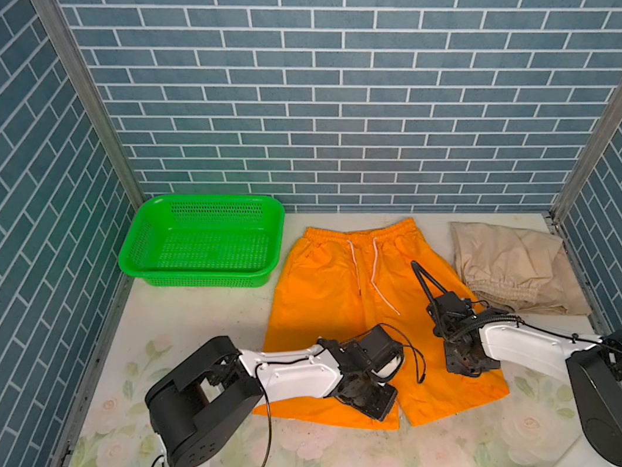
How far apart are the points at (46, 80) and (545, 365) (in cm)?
102.9
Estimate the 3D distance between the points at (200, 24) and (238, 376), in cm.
73.7
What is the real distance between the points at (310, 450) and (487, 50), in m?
0.901
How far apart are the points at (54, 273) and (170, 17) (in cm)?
56.8
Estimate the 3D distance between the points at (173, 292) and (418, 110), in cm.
74.6
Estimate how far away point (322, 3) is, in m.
0.851
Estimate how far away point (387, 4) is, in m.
0.849
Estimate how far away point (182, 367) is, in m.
0.508
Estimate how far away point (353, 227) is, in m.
1.226
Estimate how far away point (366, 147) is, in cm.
111.6
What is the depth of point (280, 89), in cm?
99.2
